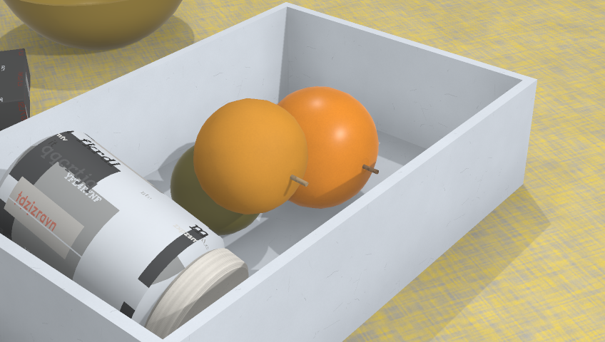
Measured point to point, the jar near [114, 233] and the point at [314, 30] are 27 cm apart.
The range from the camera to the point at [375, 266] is 45 cm.
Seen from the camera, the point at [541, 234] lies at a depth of 53 cm.
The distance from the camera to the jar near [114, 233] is 41 cm.
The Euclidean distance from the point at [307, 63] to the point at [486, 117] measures 19 cm.
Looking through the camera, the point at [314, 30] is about 63 cm away.
